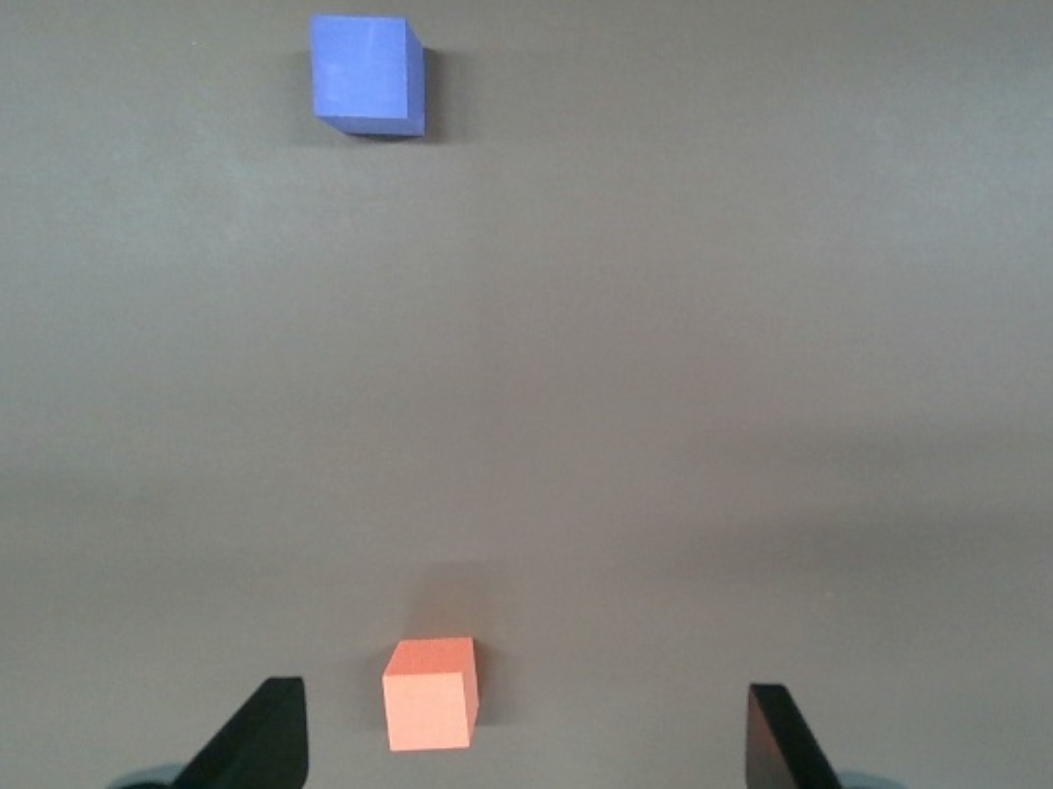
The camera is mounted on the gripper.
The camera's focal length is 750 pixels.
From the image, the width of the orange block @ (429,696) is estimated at seven centimetres.
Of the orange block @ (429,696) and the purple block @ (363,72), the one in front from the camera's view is the purple block.
